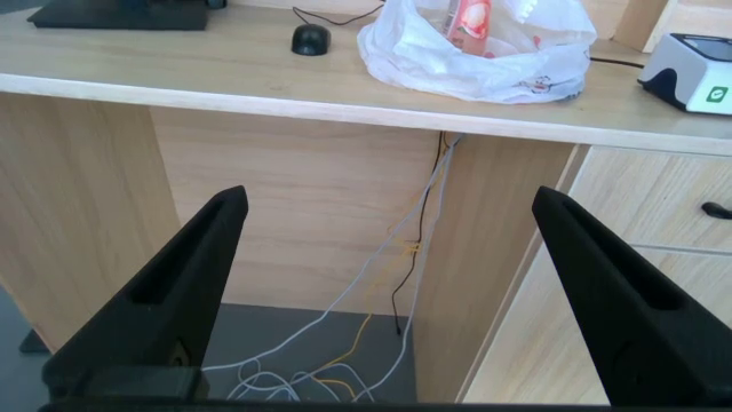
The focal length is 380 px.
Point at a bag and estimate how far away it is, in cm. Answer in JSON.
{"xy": [530, 70], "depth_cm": 37.2}
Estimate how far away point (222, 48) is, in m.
0.52
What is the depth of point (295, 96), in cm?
40.2
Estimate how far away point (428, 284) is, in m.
1.04
